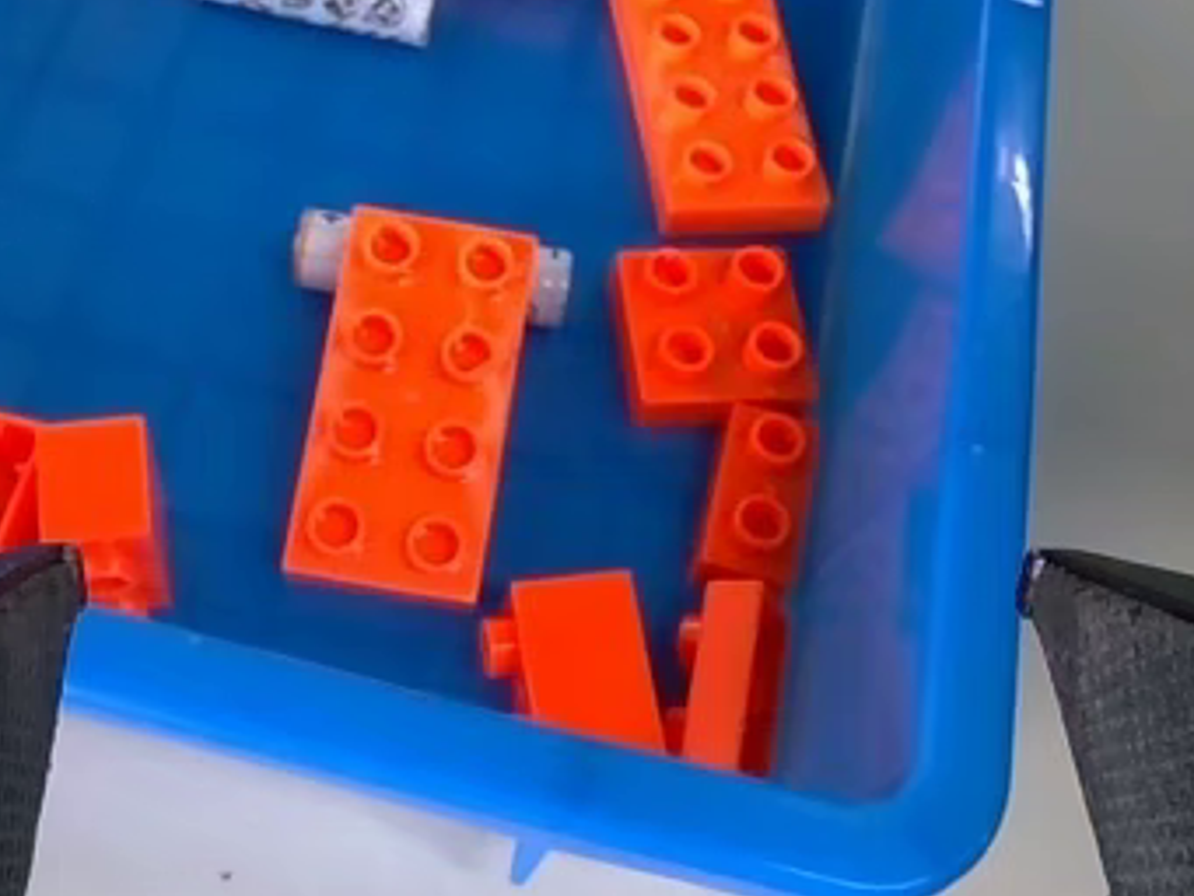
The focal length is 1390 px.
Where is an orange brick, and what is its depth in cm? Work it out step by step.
Position in the image: (726, 134)
Endpoints: (634, 114), (798, 78)
Apparent size = sqrt((798 - 634)^2 + (114 - 78)^2) = 168 px
Actual size: about 3.0 cm
Depth = focal length * actual size / apparent size = 1390 * 3.0 / 168 = 24.8 cm
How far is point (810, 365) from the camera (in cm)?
22.7
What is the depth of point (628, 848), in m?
0.147
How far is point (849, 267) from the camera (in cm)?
23.7
